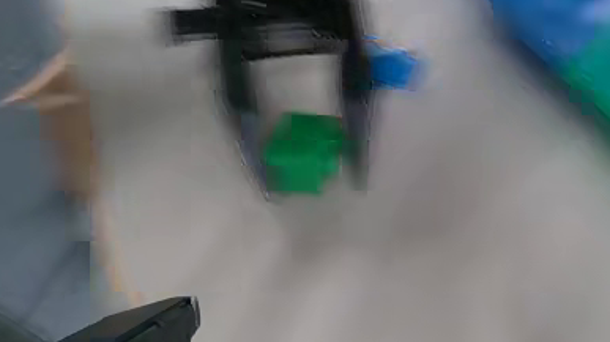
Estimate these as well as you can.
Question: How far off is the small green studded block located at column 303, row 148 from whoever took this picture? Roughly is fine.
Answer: The camera is 23cm from the small green studded block located at column 303, row 148.

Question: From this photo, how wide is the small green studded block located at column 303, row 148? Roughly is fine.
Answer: The small green studded block located at column 303, row 148: about 3cm.

